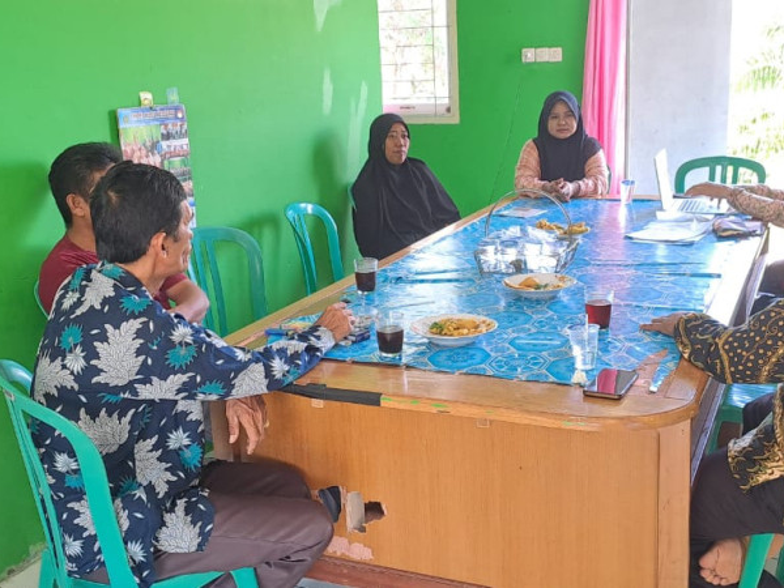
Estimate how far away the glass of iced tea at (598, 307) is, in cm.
193.9
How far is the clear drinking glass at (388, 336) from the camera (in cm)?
182.3
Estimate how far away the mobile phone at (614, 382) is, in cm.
161.4
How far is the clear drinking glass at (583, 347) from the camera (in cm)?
179.9
